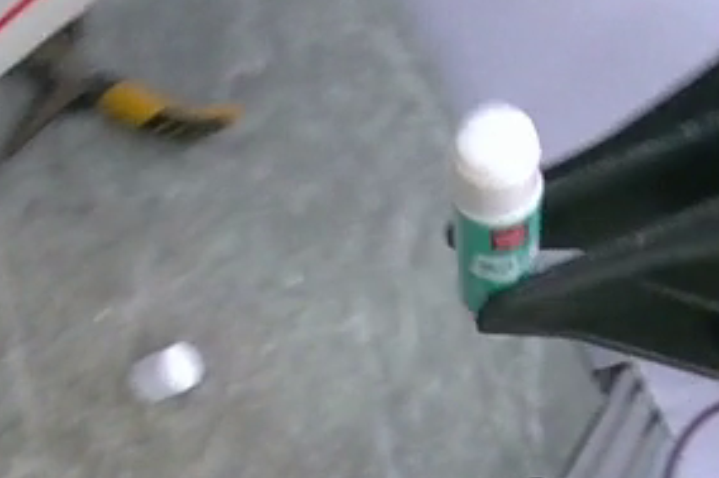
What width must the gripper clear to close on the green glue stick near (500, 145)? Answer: I'd say 1.7cm.
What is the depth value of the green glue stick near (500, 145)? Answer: 21.9cm, roughly.
